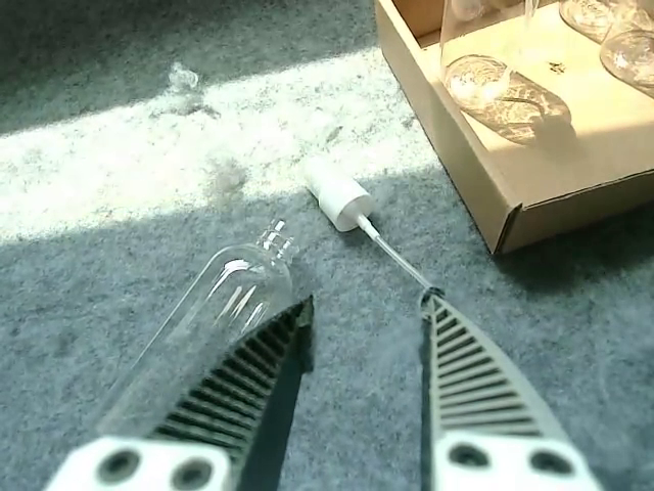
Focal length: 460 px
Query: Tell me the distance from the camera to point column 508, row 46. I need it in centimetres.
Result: 26.4 centimeters.
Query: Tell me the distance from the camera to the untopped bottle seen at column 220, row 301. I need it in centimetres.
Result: 22.6 centimeters.
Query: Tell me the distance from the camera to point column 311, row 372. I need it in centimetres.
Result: 20.4 centimeters.
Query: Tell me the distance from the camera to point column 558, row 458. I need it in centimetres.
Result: 7.4 centimeters.
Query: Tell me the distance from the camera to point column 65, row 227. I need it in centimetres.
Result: 26.0 centimeters.
